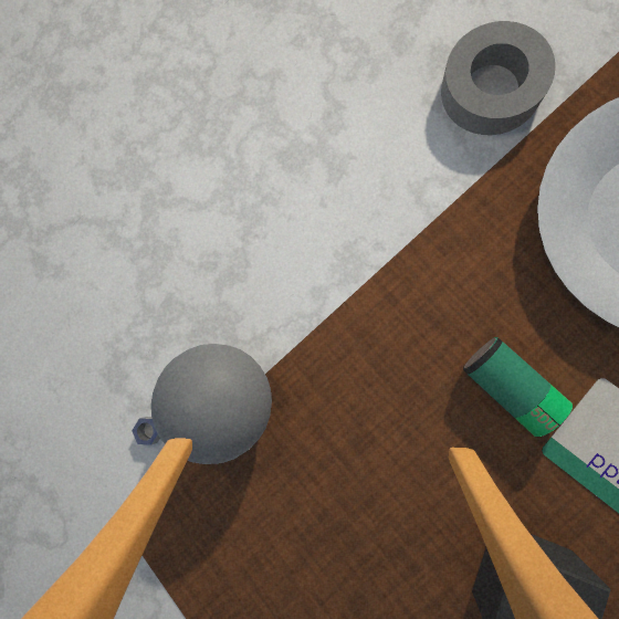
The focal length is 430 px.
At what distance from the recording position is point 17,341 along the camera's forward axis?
0.300 metres

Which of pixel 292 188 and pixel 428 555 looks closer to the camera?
pixel 428 555

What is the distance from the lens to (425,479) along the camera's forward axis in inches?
9.70

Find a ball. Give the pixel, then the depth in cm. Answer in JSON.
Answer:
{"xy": [212, 402], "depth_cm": 20.7}

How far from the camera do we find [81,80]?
315mm

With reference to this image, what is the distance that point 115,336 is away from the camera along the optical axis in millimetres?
288

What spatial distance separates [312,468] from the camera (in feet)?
0.844

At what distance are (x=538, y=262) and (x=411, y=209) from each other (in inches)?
3.15

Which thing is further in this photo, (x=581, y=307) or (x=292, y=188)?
(x=292, y=188)

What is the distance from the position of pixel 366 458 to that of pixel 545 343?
0.123 m

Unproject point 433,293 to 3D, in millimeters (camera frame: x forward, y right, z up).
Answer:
(257, 75, 10)

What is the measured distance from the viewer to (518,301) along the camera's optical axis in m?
0.249

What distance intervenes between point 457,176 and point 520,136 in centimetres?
4.4

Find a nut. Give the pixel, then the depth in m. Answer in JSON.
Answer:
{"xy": [142, 434], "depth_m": 0.273}

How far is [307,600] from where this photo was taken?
249mm

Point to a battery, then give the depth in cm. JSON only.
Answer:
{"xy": [518, 388], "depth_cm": 21.9}

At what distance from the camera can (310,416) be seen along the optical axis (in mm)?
261

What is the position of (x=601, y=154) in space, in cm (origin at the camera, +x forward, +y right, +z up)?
(24.1, 16.5, 8.8)

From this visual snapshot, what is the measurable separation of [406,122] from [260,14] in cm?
13.1

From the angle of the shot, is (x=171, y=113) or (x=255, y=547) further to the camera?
(x=171, y=113)
